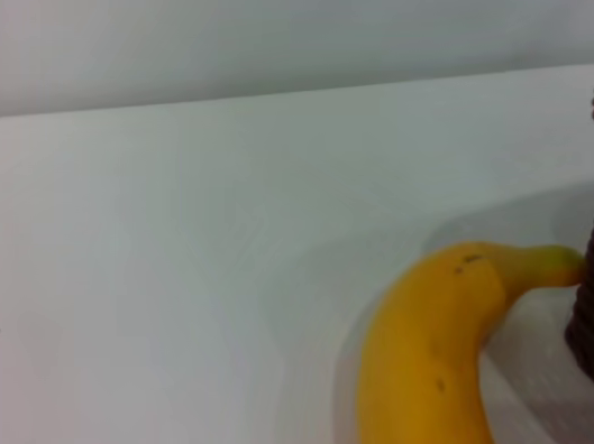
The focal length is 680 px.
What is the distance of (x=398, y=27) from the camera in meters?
0.395

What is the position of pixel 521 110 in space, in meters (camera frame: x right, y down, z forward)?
(0.131, -0.065, 0.404)

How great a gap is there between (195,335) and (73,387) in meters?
0.045

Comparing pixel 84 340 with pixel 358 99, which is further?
pixel 358 99

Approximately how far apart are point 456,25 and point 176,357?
274mm

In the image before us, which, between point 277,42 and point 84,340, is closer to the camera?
point 84,340

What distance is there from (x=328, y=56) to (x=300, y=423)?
0.229 meters

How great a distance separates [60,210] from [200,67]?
0.120 metres

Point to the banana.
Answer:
(436, 386)

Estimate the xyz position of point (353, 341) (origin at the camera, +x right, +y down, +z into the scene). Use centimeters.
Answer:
(2.1, 4.5, 25.9)

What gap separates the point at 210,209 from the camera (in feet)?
0.988

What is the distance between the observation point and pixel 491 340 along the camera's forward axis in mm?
267

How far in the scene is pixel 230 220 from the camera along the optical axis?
0.298m

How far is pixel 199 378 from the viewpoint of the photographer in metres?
0.237

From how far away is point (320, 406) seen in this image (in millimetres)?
236

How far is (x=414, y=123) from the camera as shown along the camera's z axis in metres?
0.376

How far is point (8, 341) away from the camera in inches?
9.33
